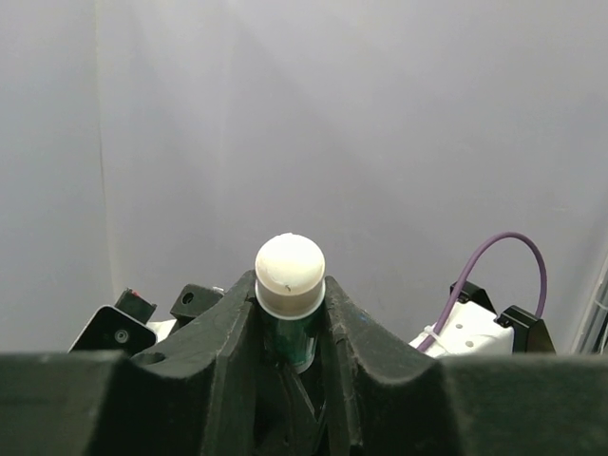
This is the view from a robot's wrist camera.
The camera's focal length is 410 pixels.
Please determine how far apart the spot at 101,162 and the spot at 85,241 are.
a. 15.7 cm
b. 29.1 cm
a
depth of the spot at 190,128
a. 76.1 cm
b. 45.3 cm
a
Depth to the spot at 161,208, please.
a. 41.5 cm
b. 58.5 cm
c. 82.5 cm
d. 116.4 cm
c
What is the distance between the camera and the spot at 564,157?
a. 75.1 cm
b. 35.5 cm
a
